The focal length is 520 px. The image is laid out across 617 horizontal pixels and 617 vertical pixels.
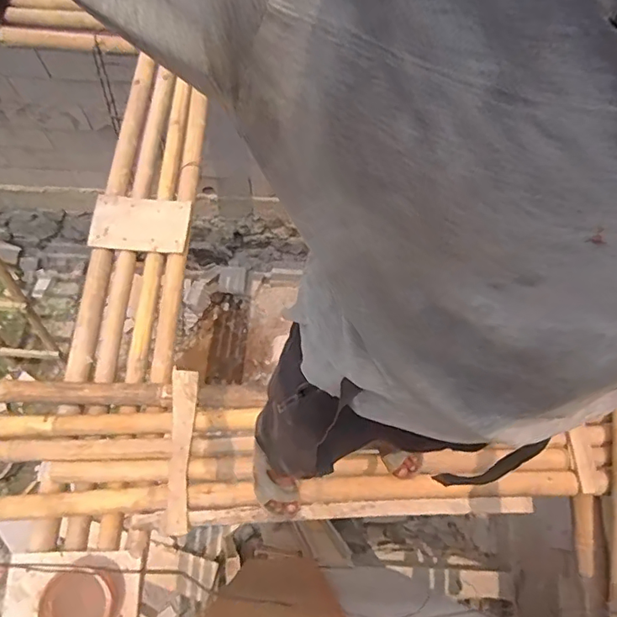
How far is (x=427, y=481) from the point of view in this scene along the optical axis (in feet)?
4.301

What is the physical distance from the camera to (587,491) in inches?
51.80

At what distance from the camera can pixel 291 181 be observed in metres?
0.286

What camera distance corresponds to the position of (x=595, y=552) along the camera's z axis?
4.181 feet

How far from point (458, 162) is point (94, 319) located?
58.81 inches

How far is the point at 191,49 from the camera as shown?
230mm

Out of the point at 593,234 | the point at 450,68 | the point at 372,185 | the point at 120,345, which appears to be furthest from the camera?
the point at 120,345

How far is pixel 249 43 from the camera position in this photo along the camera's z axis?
21.7 cm

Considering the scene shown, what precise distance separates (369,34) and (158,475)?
131.1cm

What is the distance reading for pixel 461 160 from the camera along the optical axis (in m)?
0.205

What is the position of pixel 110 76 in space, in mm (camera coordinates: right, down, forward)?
(-784, -921, 2064)

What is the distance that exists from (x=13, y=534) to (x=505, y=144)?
1482mm

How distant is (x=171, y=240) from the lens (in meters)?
1.586

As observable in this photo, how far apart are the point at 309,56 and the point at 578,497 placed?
147.3 centimetres

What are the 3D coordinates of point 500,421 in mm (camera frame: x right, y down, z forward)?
(149, 88, 404)

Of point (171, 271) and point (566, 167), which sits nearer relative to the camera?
point (566, 167)

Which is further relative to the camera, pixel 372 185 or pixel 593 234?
pixel 372 185

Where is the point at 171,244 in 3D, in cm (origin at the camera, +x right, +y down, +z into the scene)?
(-41.8, -19.6, 158.5)

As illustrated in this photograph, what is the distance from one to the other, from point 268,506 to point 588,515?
0.807 meters

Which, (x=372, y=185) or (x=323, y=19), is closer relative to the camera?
(x=323, y=19)

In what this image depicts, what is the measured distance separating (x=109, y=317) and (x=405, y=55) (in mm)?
1479

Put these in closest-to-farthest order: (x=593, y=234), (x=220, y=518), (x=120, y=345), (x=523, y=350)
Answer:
(x=593, y=234)
(x=523, y=350)
(x=220, y=518)
(x=120, y=345)

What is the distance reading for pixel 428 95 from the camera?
19.2 cm
